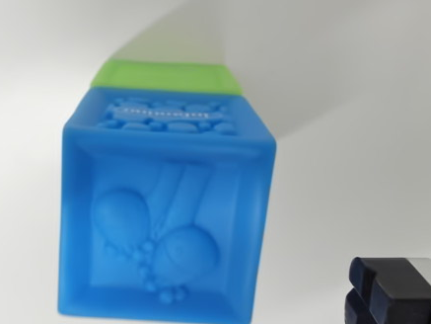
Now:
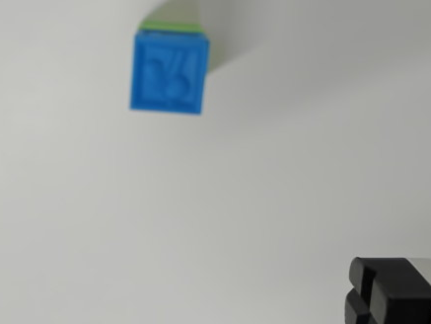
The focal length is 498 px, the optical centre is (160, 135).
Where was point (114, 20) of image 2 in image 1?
[54, 56]
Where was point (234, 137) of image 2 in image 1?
[290, 273]
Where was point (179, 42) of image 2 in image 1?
[193, 145]
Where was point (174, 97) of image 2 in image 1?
[177, 283]
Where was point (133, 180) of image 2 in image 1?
out of view
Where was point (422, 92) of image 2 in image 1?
out of view
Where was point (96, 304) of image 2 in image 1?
out of view
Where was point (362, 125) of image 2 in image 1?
out of view
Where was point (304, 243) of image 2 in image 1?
out of view
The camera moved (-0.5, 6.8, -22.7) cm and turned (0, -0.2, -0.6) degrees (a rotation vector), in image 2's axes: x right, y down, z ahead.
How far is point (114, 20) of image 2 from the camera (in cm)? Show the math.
Match in image 1: (54, 56)
Lens distortion: small
Without the rotation = (54, 56) rotated by (0, 0.2, 0.6) degrees = (57, 55)
Parallax in x = 57 − 114 = -57 px
Pixels from centre = 57 − 160 = -103 px
Depth = (focal length × move right − pixels from centre × move ahead) / parallax = (498 × (-0.5) − (-103) × (-22.7)) / (-57) = (-249 − 2338.1) / (-57) = -2587.1 / (-57) = 45.4 cm
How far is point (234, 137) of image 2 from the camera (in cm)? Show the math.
Match in image 1: (290, 273)
Lens distortion: small
Without the rotation = (290, 273) rotated by (0, 0.2, 0.6) degrees = (290, 274)
Parallax in y = 274 − 137 = 137 px
Pixels from centre = 274 − 135 = 139 px
Depth = (focal length × move down − pixels from centre × move ahead) / parallax = (498 × 6.8 − 139 × (-22.7)) / 137 = (3386.4 − (-3155.3)) / 137 = 6541.7 / 137 = 47.7 cm
